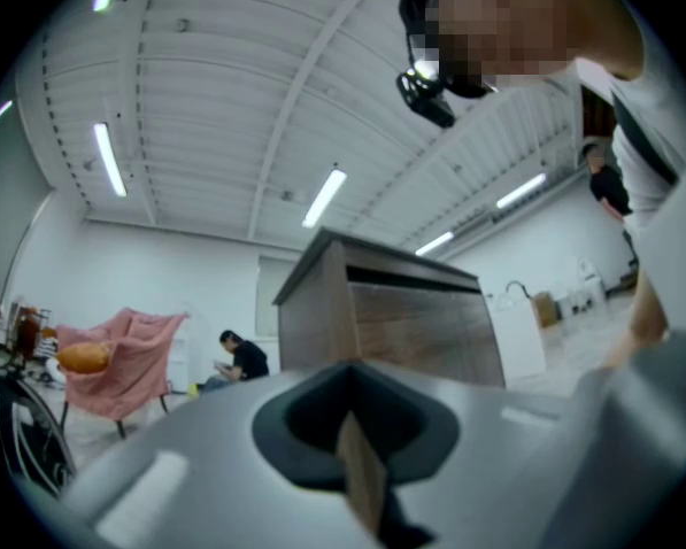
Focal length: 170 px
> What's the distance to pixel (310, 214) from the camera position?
256 cm
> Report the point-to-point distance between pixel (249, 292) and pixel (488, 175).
491 cm
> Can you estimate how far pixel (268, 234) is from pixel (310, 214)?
131 cm
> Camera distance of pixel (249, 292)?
293 cm
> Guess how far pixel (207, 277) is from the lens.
258 cm
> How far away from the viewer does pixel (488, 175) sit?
234 cm
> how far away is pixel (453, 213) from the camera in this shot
319 cm
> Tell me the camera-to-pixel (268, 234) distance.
335 cm
